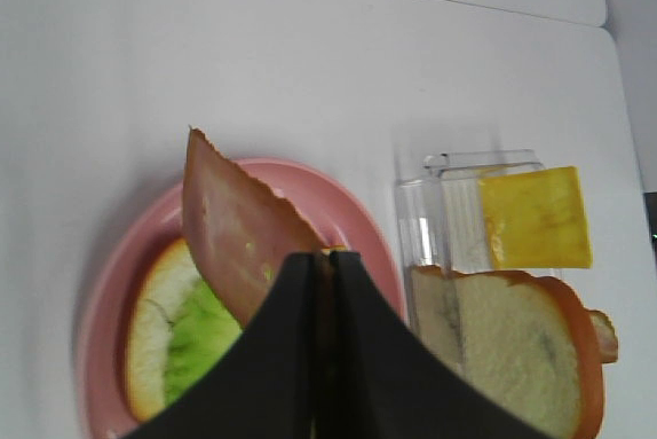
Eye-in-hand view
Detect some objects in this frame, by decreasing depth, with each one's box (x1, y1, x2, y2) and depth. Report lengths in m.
1. yellow cheese slice: [478, 166, 592, 269]; 0.477 m
2. clear plastic container: [395, 150, 544, 330]; 0.404 m
3. bread slice: [125, 238, 199, 422]; 0.299 m
4. green lettuce: [164, 279, 242, 405]; 0.297 m

